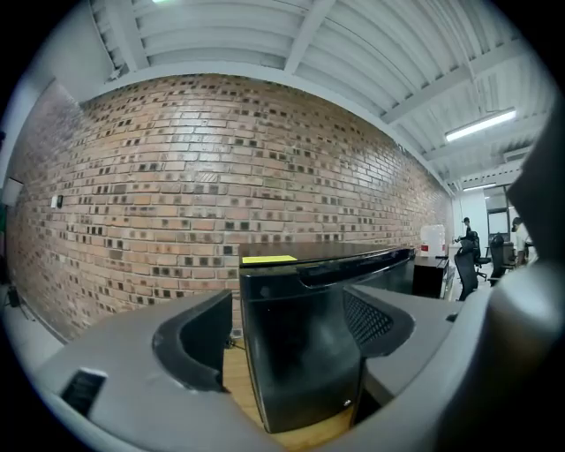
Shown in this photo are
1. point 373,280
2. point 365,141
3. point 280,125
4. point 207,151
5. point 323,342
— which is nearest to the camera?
point 323,342

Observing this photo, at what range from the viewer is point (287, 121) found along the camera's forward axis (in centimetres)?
80.6

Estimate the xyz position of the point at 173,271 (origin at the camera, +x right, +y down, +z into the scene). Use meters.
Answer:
(-0.569, 0.253, 0.535)

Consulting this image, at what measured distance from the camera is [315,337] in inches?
5.68

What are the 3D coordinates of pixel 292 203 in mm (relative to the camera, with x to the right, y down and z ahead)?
(39, -107, 772)

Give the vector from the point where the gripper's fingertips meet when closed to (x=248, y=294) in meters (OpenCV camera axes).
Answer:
(-0.048, 0.024, 0.018)

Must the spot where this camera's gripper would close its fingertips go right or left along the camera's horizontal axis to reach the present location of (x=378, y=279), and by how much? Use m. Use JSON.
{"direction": "right", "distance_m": 0.148}

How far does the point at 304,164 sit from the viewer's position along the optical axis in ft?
2.689

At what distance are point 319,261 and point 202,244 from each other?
62.4 centimetres

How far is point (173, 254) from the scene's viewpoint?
0.543 m

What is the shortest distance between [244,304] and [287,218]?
2.084 ft

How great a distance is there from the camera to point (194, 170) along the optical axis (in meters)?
0.604

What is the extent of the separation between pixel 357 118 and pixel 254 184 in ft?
4.392

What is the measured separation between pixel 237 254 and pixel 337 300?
58.9 centimetres

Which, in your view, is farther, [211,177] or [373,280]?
[211,177]

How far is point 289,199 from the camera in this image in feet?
2.516

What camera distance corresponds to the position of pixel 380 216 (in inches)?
41.48

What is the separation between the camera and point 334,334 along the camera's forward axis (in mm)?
153

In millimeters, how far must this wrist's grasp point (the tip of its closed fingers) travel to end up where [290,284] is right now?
35

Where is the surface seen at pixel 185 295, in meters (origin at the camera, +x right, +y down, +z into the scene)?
(-0.516, 0.381, 0.542)

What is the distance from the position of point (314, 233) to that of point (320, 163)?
0.481 meters

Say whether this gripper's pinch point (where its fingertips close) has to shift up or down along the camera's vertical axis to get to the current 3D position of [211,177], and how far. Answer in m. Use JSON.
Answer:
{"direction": "up", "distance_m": 0.285}

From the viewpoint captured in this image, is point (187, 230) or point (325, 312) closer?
point (325, 312)

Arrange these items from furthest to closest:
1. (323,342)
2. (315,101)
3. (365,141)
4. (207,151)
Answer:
(365,141) > (315,101) > (207,151) > (323,342)

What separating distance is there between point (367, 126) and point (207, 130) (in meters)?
1.527

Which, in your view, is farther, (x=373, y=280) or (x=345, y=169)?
(x=345, y=169)

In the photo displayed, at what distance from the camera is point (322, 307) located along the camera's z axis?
0.494 ft
